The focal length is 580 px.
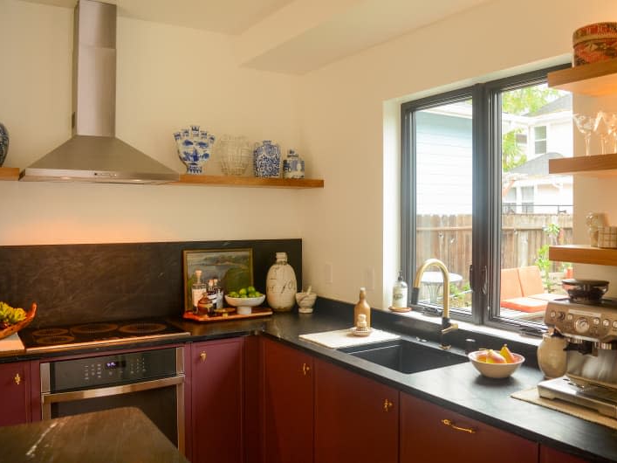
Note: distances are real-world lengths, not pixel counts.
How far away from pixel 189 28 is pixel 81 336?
1.89 m

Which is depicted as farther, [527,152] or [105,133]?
[105,133]

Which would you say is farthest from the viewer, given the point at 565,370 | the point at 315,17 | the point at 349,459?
the point at 315,17

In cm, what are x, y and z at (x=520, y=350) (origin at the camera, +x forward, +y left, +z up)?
(228, -85, -47)

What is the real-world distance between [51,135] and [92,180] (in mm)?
526

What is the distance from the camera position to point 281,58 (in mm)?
3406

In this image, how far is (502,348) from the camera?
229 cm

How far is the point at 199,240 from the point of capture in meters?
3.52

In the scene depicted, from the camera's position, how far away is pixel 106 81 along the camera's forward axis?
10.1ft

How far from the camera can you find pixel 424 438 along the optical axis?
196cm

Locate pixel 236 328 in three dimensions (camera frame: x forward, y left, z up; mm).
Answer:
(3089, 387, -516)

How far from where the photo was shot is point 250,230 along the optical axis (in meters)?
3.71

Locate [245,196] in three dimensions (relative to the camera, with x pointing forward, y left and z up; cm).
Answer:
(369, 40, 22)

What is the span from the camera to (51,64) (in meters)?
3.09

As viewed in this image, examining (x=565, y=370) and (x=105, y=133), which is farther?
(x=105, y=133)

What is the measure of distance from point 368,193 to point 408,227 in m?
0.30

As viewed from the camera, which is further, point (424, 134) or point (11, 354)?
point (424, 134)

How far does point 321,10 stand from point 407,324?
5.24 feet

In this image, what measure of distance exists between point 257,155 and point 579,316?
2200 mm

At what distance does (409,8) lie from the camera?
8.31 feet

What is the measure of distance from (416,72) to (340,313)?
1.45 metres

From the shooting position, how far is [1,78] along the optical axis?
2983mm

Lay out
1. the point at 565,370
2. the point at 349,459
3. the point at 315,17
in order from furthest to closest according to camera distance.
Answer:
the point at 315,17 → the point at 349,459 → the point at 565,370
